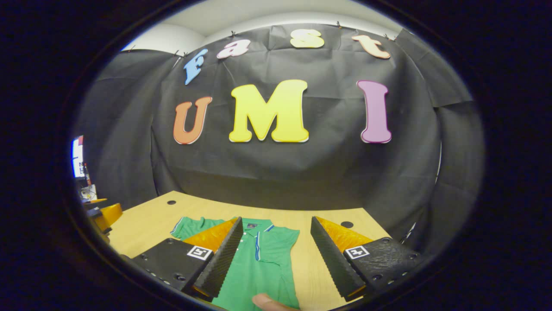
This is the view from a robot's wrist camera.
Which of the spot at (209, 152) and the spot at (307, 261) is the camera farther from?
spot at (209, 152)
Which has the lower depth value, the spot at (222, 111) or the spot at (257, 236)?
spot at (257, 236)
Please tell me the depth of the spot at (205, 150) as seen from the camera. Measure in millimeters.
621
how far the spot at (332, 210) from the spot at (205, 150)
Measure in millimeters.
707
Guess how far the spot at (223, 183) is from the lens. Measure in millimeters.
619
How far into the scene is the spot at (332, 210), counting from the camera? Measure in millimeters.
587
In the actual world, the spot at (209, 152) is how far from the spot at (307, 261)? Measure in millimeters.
648
